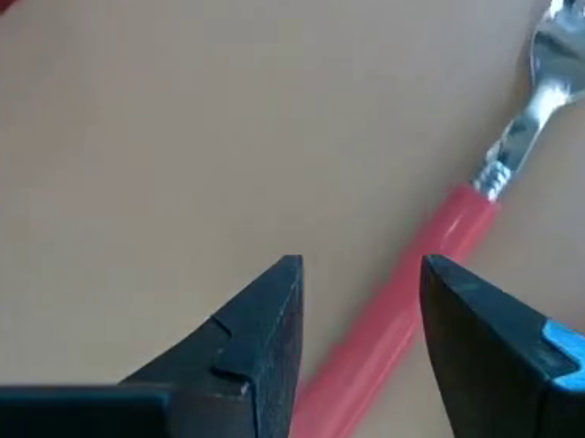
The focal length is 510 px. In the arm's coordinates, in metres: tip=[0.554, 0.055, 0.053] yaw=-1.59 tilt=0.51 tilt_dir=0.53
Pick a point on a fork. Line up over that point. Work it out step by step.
Fork: at (448, 236)
Going straight down, the gripper lands at: (401, 271)
Offset right in the picture: about 0.015 m
Offset up in the picture: about 0.010 m
Picture right, in the arm's axes = (cos(yaw), sin(yaw)) = (cos(-1.59), sin(-1.59)) = (-0.019, -1.000)
Picture up, in the arm's axes = (-sin(yaw), cos(yaw)) = (1.000, -0.019)
Move = offset right * picture right + offset up * picture up = 0.015 * (-0.019, -1.000) + 0.010 * (1.000, -0.019) = (0.010, -0.015) m
New position = tip + move = (0.554, 0.055) + (0.010, -0.015) = (0.564, 0.040) m
Distance to move = sqrt(0.010^2 + (-0.015)^2) = 0.018 m
Lined up before the move (within 0.02 m)? 0.018 < 0.02, so yes
